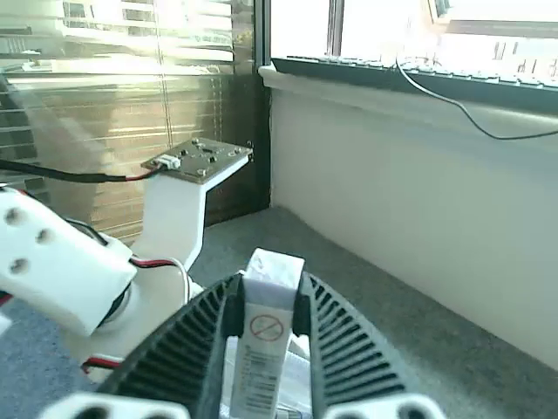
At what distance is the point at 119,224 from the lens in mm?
701

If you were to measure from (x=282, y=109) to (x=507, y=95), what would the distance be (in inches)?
16.82

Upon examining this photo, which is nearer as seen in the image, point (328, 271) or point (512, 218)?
point (512, 218)

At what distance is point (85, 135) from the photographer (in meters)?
0.616

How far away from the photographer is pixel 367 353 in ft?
0.300

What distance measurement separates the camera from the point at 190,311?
0.106 m

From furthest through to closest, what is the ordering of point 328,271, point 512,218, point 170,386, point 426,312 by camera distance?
point 328,271
point 426,312
point 512,218
point 170,386

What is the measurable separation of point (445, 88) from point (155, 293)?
0.386 m

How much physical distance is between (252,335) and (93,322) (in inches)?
2.56

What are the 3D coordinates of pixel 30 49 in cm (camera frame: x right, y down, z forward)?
(-35.2, -21.8, 53.3)

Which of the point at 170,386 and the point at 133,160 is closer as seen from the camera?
the point at 170,386

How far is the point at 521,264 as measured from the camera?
45.1 cm

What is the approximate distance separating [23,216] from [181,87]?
1.978 ft

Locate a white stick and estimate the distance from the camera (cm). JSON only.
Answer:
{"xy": [262, 341], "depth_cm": 12.7}

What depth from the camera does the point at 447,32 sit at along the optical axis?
956 millimetres

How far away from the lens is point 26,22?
519 mm

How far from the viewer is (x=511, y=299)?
47.0 cm

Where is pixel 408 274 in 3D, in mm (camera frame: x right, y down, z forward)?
(178, 96, 589)
